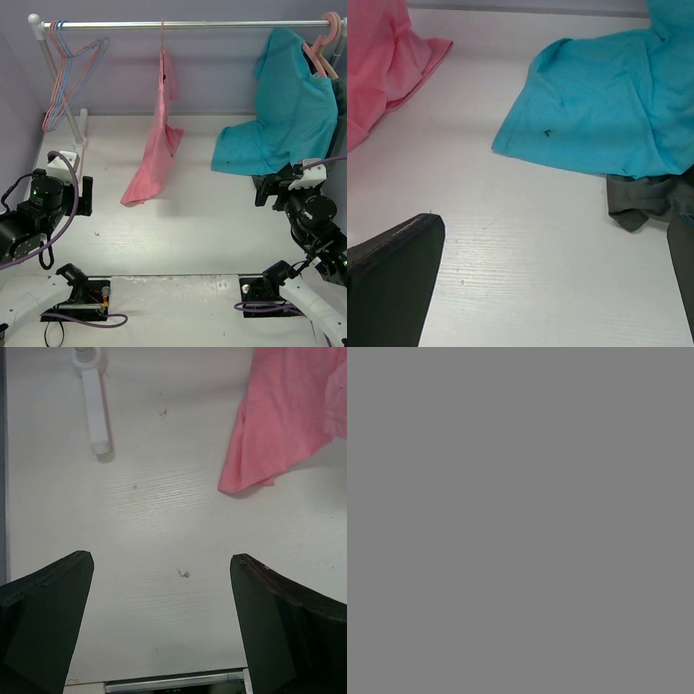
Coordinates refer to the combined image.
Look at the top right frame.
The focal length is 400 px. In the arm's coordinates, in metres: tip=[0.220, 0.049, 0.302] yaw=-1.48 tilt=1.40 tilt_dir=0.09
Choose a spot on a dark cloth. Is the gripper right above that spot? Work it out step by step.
Dark cloth: pixel (678, 193)
Spot straight below the gripper: (561, 341)
Offset right in the image ≈ 0.139 m
Offset up in the image ≈ 0.159 m
Image right, in the arm's axes = (cos(yaw), sin(yaw)) = (cos(-1.48), sin(-1.48)) = (0.091, -0.996)
Image up, in the arm's axes = (-sin(yaw), cos(yaw)) = (0.996, 0.091)
Move = offset right × image right + offset up × image up = 0.139 × (0.091, -0.996) + 0.159 × (0.996, 0.091) = (0.171, -0.124) m
New position = tip + move = (0.220, 0.049) + (0.171, -0.124) = (0.391, -0.075) m
Length of the move = √(0.171² + (-0.124)²) = 0.211 m
Lined up (within 0.02 m)? 0.211 ≥ 0.02, so no
